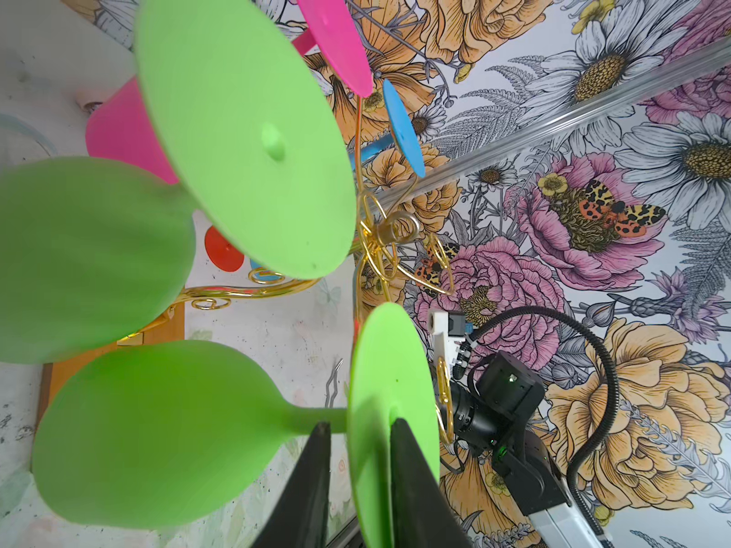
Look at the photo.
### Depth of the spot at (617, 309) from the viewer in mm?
683 mm from the camera.

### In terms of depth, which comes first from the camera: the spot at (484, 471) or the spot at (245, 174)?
The spot at (245, 174), by the look of it.

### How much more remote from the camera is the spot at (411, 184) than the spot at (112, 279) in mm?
The spot at (411, 184) is 809 mm farther back.

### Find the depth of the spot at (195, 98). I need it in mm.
The depth is 64 mm.

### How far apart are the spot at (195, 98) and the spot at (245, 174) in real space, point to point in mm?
I'd say 17 mm.

